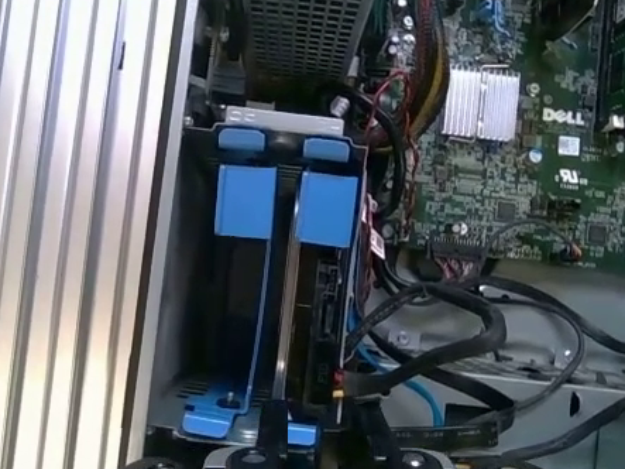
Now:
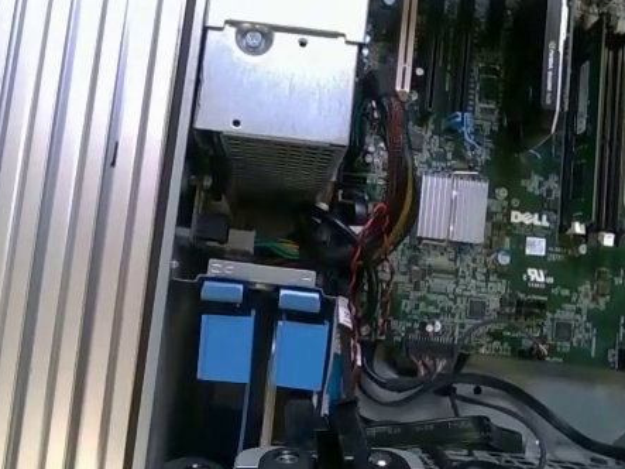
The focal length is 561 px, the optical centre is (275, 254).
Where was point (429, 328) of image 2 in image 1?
[455, 230]
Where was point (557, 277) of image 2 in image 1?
[592, 178]
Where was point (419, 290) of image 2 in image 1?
[445, 191]
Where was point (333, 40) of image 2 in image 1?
out of view
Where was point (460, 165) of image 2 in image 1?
[489, 59]
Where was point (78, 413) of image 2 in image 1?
[87, 321]
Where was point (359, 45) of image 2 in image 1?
out of view
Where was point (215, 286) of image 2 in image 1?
[234, 132]
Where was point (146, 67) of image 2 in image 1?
out of view
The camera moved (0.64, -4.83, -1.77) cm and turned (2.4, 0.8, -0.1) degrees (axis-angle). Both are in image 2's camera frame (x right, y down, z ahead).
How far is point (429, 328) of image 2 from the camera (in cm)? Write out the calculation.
In image 1: (455, 230)
Lens distortion: small
Corrected for the turn = (455, 230) rotated by (-2.4, -0.8, 0.1) degrees = (446, 254)
Disparity in y = 254 - 328 = -74 px
Pixels from centre = 254 - 254 = 0 px
Depth = (focal length * move down - pixels from centre * move ahead) / disparity = (561 * (-4.83) - 0 * (-1.77)) / (-74) = (-2709.63 - 0) / (-74) = -2709.63 / (-74) = 36.6 cm
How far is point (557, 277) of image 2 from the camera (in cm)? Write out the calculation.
In image 1: (592, 178)
Lens distortion: small
Corrected for the turn = (592, 178) rotated by (-2.4, -0.8, 0.1) degrees = (580, 203)
Disparity in y = 203 - 277 = -74 px
Pixels from centre = 203 - 254 = -51 px
Depth = (focal length * move down - pixels from centre * move ahead) / disparity = (561 * (-4.83) - (-51) * (-1.77)) / (-74) = (-2709.63 - 90.27) / (-74) = -2799.9 / (-74) = 37.8 cm
